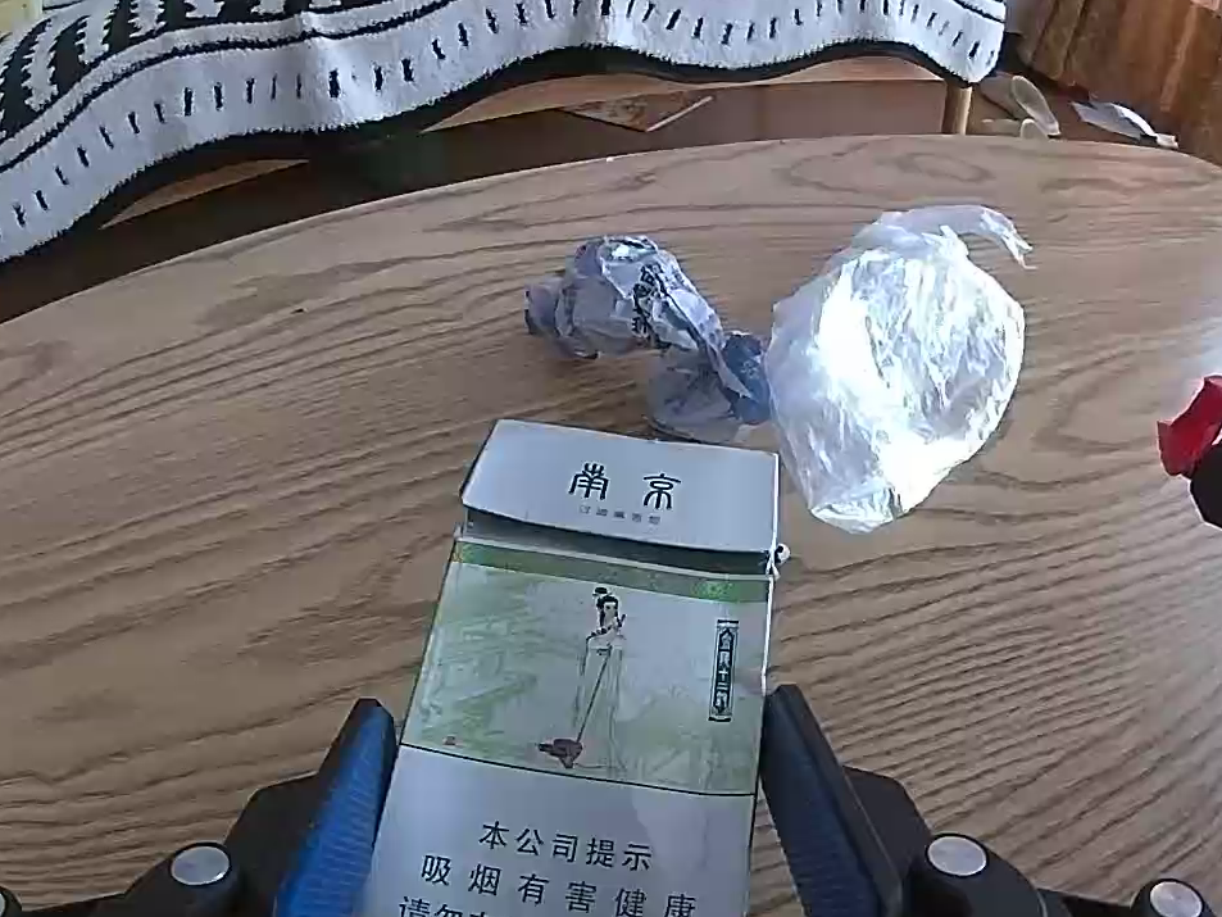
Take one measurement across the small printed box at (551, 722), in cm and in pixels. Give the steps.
Actual span: about 4.9 cm
Edges: (410, 705), (757, 749)
Span in pixels = sqrt((757 - 410)^2 + (749 - 705)^2) = 350 px
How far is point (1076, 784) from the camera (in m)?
0.148
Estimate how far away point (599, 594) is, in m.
0.117
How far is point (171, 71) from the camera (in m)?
0.605
